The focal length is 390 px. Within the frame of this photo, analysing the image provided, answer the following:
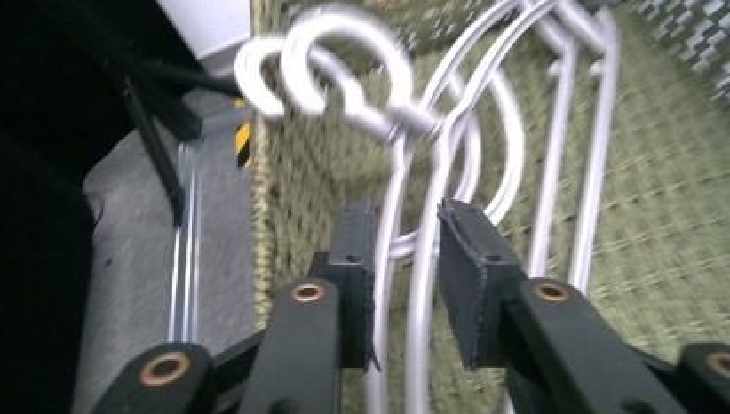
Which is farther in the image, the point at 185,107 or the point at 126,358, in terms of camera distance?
the point at 185,107

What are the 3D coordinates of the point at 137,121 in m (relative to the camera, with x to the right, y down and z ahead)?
(-0.635, -0.238, 1.077)

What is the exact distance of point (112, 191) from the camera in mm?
1278

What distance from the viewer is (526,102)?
0.28 m

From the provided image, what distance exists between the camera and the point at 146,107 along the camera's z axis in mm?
1118

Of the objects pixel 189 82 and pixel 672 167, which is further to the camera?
pixel 189 82

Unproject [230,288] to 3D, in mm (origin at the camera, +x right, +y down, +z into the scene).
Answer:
(-345, 209, 986)

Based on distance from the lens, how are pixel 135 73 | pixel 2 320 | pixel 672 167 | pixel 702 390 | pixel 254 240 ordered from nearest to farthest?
pixel 702 390, pixel 254 240, pixel 672 167, pixel 2 320, pixel 135 73

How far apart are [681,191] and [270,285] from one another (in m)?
0.23

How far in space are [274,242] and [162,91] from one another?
1201mm

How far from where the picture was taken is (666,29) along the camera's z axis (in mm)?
262

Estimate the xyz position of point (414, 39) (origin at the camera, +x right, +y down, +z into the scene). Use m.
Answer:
(0.041, -0.136, 0.314)

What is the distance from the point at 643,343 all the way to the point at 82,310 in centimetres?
126.5

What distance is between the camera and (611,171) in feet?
0.77

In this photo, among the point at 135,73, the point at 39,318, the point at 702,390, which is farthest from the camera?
the point at 135,73

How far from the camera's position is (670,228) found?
0.691ft

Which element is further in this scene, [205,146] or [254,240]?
[205,146]

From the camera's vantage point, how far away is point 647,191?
0.22 meters

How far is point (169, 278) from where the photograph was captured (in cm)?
104.5

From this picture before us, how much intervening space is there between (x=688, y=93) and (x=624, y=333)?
166 mm

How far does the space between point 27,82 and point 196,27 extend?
0.51m

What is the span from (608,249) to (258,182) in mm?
192

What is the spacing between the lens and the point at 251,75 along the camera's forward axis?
6.76 inches
